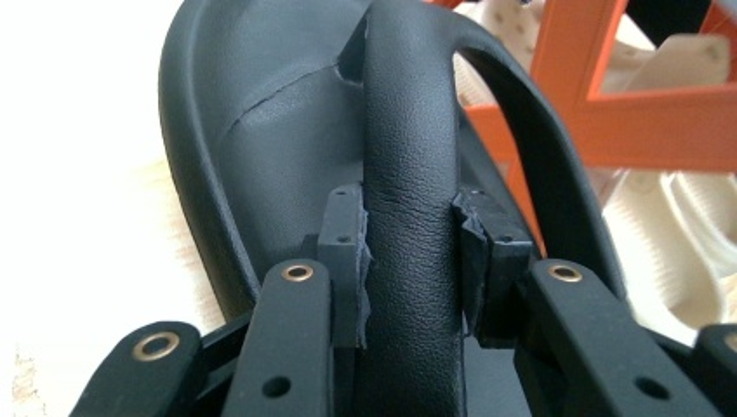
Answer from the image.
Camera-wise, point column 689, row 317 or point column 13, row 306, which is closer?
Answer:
Point column 13, row 306.
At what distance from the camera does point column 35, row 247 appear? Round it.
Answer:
16 cm.
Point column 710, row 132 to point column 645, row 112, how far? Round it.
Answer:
2 cm.
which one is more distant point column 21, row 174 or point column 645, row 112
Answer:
Point column 21, row 174.
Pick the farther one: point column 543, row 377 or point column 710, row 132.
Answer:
Point column 710, row 132.
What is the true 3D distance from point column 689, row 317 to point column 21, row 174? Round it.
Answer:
35 cm.
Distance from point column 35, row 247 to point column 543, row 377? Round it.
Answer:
20 cm.
